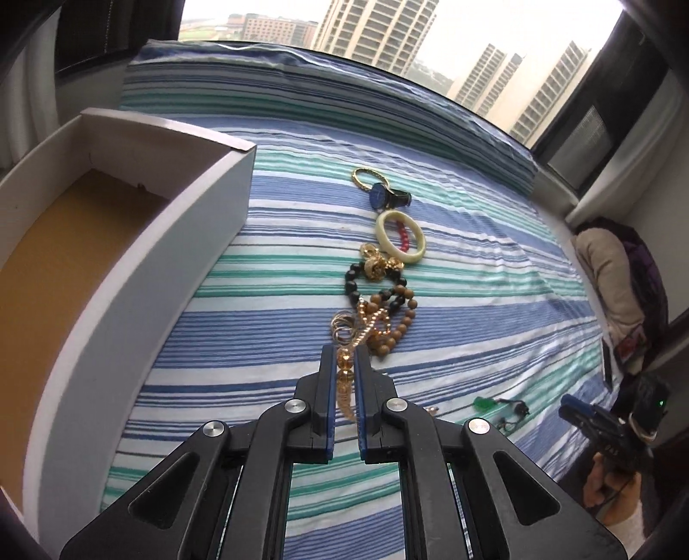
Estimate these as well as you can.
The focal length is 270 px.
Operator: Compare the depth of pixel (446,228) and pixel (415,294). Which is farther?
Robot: pixel (446,228)
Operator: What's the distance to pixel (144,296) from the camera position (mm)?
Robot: roughly 137 mm
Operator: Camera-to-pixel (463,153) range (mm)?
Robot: roughly 604 mm
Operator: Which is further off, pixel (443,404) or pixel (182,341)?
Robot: pixel (443,404)
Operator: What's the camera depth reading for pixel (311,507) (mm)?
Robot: roughly 156 mm
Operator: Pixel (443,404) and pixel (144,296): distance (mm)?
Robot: roughly 283 mm
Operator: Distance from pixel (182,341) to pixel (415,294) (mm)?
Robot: roughly 256 mm
